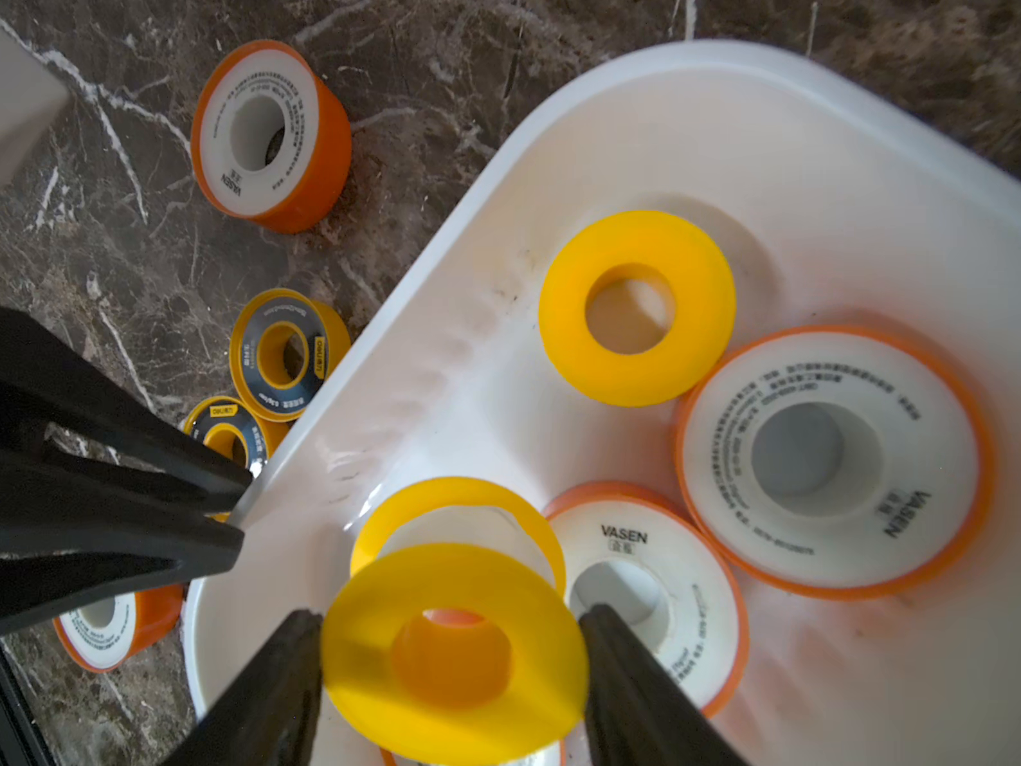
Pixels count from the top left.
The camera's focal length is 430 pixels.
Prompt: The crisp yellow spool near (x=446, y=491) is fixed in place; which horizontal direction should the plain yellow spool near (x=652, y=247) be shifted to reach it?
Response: left

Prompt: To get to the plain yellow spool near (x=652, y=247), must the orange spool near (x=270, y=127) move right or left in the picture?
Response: right

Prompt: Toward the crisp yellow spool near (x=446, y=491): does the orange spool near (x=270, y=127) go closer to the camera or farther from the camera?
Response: closer

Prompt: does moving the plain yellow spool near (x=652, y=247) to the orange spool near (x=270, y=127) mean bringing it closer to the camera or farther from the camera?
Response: farther

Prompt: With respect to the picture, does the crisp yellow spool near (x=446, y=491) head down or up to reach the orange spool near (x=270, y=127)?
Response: up

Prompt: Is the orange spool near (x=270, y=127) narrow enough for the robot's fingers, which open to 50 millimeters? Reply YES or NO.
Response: NO

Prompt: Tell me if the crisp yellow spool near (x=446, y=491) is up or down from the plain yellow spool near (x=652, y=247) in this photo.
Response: down

